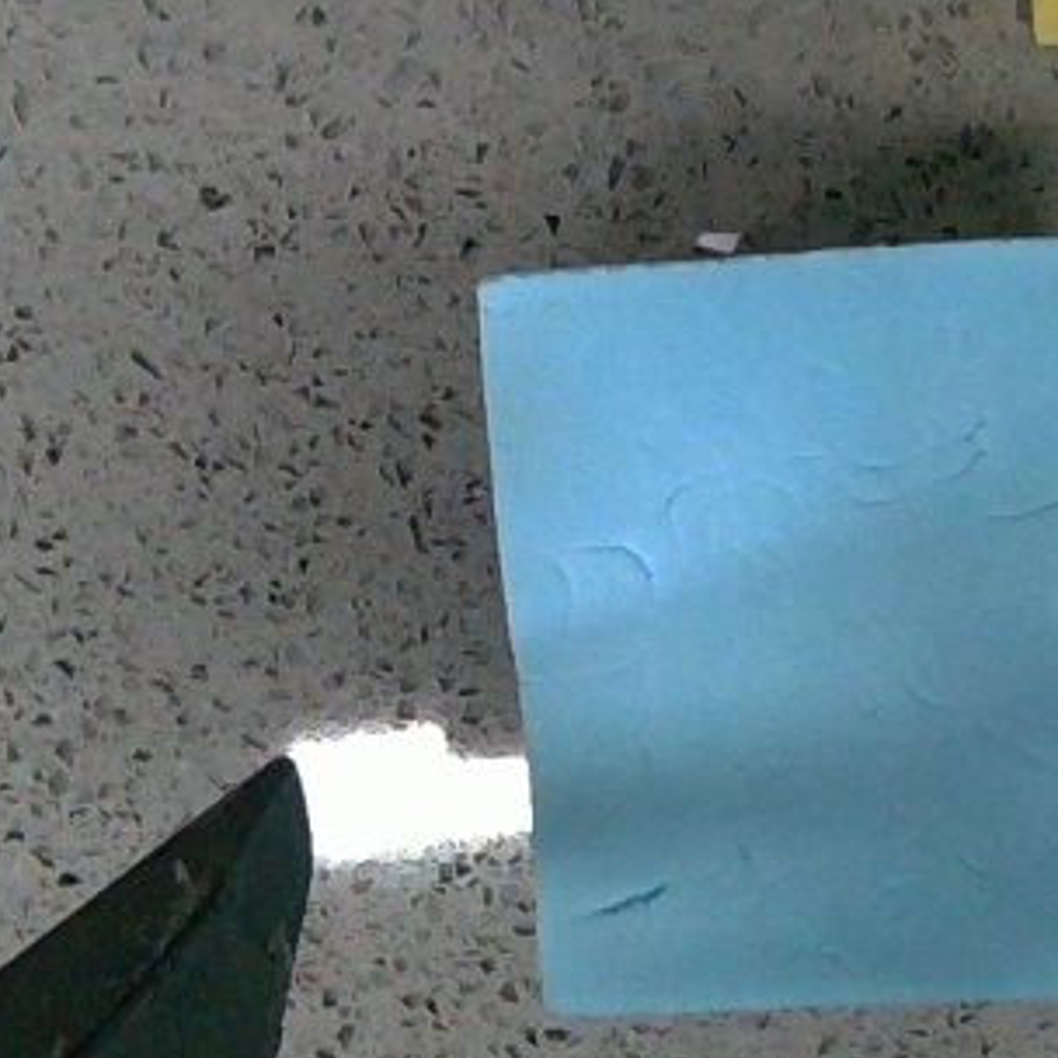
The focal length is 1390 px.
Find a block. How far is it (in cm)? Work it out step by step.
Pixel: (864, 523)
Endpoints: (855, 251), (883, 999)
Apparent span = sqrt((883 - 855)^2 + (999 - 251)^2) = 749 px
True span ≈ 5.9 cm
Distance = focal length * true span / apparent span = 1390 * 5.9 / 749 = 10.9 cm
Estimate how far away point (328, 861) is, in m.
0.168
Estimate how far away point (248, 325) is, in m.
0.161
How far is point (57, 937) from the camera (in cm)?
7.7
